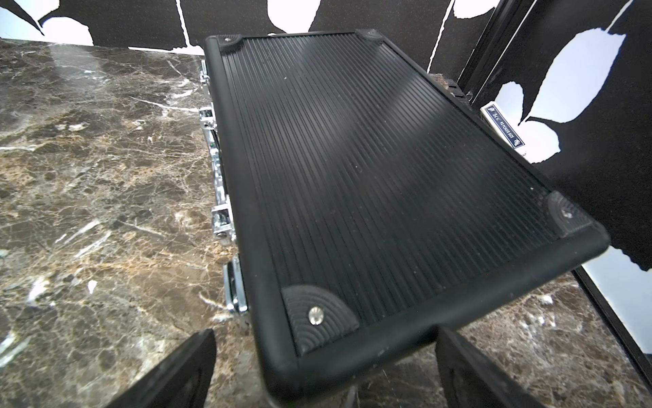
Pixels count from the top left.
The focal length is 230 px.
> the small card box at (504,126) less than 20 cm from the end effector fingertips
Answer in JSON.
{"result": false}
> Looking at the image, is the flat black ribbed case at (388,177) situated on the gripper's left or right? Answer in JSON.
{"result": "right"}
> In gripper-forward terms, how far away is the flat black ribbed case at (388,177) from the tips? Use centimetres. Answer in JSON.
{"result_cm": 7.5}
